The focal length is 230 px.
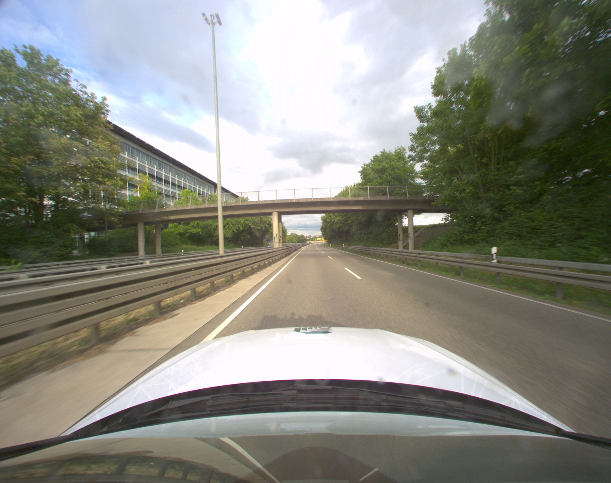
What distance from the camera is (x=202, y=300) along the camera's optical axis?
6.17m

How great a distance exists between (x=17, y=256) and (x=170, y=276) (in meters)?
19.5

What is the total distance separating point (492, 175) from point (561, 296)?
10167 millimetres

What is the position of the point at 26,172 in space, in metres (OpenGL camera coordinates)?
(-17.90, 4.22, -14.44)

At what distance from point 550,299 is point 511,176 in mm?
9725

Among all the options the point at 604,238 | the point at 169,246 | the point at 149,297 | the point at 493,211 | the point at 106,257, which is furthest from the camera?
the point at 169,246

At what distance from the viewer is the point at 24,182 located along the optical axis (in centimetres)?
1811

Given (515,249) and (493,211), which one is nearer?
(515,249)

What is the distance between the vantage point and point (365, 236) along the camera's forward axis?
43.4 meters

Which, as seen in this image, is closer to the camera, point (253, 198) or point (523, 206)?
point (523, 206)

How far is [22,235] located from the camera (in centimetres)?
1551

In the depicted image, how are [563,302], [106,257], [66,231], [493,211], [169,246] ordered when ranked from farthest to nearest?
1. [169,246]
2. [106,257]
3. [66,231]
4. [493,211]
5. [563,302]

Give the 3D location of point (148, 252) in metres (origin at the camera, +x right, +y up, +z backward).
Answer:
(-21.32, -1.57, -30.20)

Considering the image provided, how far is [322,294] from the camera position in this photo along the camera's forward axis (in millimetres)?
6651

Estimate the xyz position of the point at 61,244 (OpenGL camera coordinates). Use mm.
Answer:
(-18614, -348, -17131)

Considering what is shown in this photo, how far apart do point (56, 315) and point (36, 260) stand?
20732 mm

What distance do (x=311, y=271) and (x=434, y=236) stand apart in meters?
17.4

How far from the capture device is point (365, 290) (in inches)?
276

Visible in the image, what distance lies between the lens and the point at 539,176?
36.1 ft

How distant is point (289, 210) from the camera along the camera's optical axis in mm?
23882

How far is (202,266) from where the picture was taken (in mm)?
6337

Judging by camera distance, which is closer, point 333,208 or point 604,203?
point 604,203

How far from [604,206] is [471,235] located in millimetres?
6659
